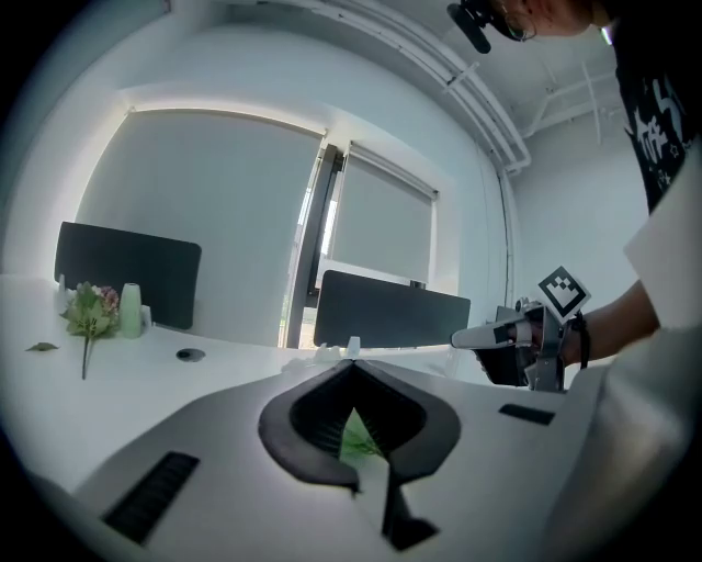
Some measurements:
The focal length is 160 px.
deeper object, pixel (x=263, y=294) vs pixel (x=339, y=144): Pixel (x=339, y=144).
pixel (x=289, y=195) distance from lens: 0.611 m.
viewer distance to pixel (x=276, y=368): 0.329 m.
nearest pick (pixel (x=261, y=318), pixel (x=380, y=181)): Pixel (x=261, y=318).
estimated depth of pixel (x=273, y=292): 0.585 m.
